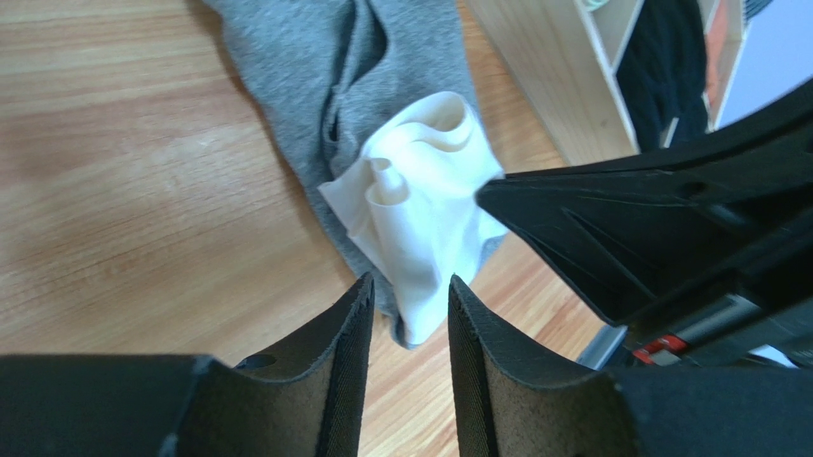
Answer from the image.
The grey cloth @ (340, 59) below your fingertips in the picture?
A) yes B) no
B
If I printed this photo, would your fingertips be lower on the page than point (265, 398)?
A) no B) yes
A
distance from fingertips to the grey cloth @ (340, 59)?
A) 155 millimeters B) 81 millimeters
B
